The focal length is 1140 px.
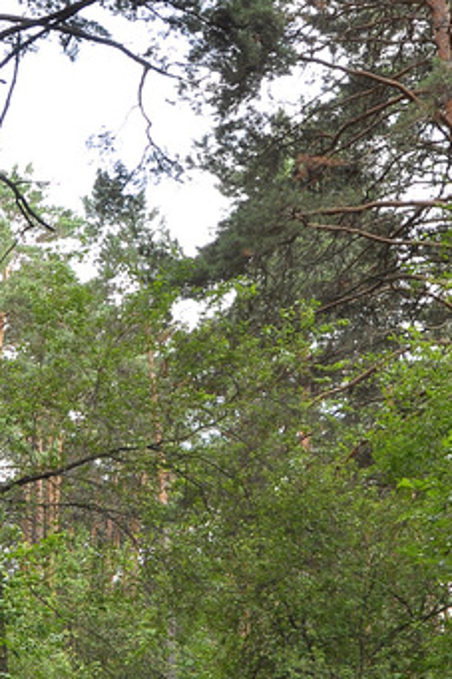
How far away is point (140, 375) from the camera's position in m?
12.0

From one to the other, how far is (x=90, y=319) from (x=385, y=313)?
7.30 m

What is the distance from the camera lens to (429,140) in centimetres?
1563

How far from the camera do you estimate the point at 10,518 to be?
41.9ft

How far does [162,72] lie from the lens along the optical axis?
482 inches

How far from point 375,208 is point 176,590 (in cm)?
606

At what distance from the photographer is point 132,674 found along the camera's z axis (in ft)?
93.8

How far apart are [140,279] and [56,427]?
78.8 inches

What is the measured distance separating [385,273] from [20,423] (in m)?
5.23

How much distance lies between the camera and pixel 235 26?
40.0 ft

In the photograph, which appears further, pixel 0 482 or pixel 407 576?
pixel 407 576

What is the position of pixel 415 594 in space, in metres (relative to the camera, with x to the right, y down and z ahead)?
(2.51, 3.40, 15.08)

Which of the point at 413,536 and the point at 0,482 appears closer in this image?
the point at 0,482

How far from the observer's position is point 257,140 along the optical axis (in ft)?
51.2

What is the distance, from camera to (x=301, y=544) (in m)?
15.4

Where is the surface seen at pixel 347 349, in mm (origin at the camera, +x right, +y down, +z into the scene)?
(1949, 179, 18534)

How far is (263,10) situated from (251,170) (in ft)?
13.3

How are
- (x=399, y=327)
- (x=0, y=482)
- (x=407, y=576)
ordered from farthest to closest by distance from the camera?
1. (x=399, y=327)
2. (x=407, y=576)
3. (x=0, y=482)

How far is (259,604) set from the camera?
15.6 metres

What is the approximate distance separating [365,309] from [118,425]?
264 inches

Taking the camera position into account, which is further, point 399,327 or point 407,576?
point 399,327

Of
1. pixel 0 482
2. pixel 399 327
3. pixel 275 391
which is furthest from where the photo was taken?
pixel 399 327

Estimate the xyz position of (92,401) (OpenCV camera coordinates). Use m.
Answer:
(-1.41, 0.66, 11.99)
